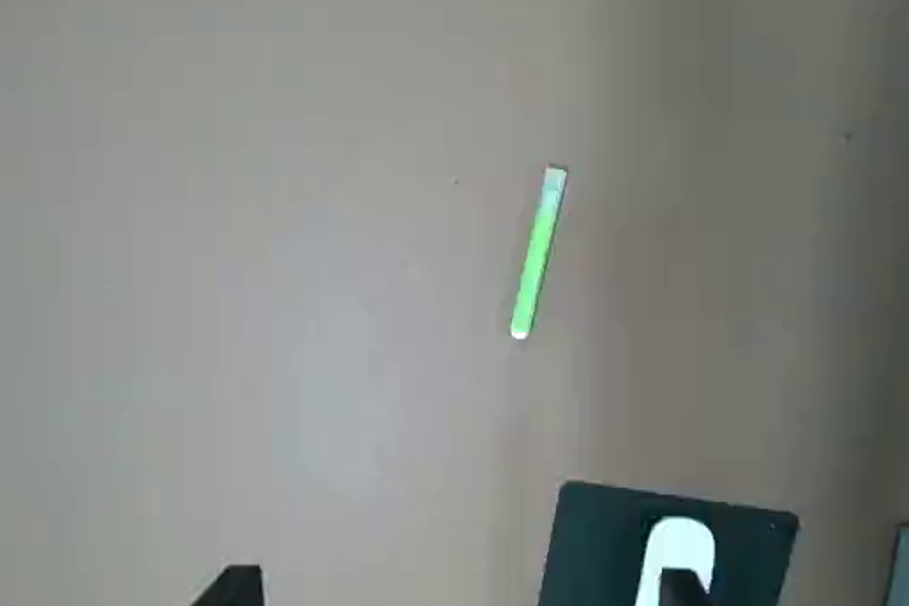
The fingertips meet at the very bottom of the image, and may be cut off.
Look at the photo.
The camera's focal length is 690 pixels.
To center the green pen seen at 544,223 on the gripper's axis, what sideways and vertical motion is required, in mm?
Right by 34 millimetres, up by 104 millimetres
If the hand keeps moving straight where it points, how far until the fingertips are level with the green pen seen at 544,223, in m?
Approximately 0.390 metres
